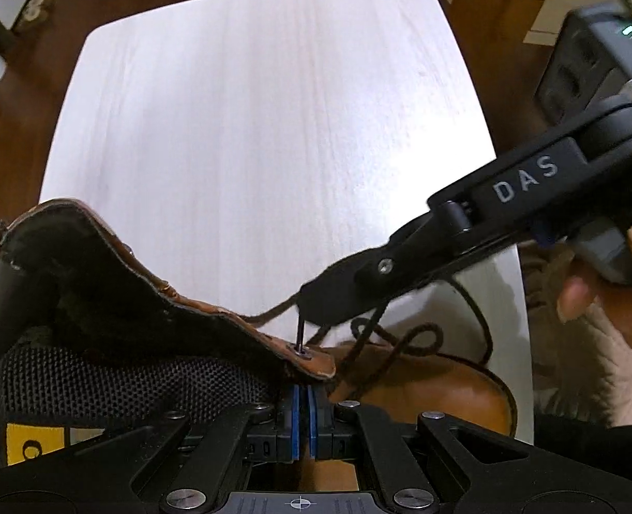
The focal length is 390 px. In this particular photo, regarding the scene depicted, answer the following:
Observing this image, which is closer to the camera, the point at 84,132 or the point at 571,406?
the point at 84,132

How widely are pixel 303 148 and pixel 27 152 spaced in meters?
1.37

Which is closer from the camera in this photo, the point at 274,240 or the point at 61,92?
the point at 274,240

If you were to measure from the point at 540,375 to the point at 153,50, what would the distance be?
0.74 meters

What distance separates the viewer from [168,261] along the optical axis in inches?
11.79

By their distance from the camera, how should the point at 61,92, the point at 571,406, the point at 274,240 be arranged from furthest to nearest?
the point at 61,92 → the point at 571,406 → the point at 274,240

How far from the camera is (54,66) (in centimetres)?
126.1

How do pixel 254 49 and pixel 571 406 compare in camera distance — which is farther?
pixel 571 406

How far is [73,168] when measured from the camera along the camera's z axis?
0.34 metres

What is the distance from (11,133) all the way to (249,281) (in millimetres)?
1569

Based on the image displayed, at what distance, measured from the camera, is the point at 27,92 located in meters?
1.23

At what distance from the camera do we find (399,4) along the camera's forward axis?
0.36 metres

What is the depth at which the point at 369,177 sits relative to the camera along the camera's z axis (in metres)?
0.31

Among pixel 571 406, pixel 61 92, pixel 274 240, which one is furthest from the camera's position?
pixel 61 92

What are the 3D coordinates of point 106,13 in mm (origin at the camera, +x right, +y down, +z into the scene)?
(-945, -1169, 1346)

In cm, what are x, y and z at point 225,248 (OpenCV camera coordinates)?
(-7.0, -0.7, 29.8)

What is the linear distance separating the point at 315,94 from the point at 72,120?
0.28 meters

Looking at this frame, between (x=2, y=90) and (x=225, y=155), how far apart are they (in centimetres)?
182.4

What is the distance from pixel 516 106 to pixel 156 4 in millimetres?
1482

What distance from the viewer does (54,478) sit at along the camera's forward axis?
5.1 centimetres

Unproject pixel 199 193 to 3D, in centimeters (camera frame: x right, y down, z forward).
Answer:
(-9.8, -5.5, 31.7)

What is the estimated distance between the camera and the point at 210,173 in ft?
1.05

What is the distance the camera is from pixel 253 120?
333mm
